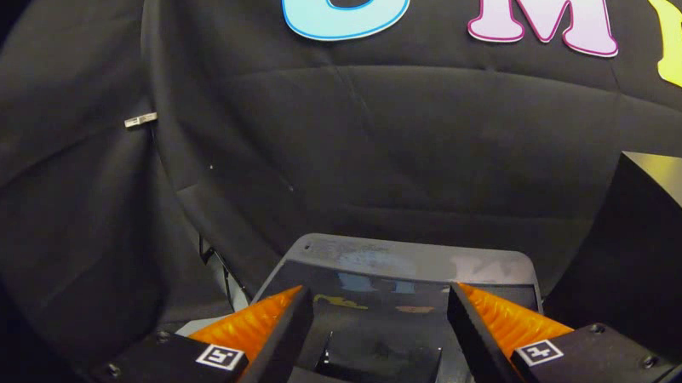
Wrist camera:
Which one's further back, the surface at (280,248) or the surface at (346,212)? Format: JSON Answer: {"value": "surface at (280,248)"}
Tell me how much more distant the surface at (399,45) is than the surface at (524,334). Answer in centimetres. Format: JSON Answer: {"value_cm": 37.7}
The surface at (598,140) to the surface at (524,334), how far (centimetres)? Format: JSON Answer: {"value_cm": 60.2}
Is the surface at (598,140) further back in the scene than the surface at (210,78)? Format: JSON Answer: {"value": false}
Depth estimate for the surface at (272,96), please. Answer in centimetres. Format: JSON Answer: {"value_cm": 59.8}
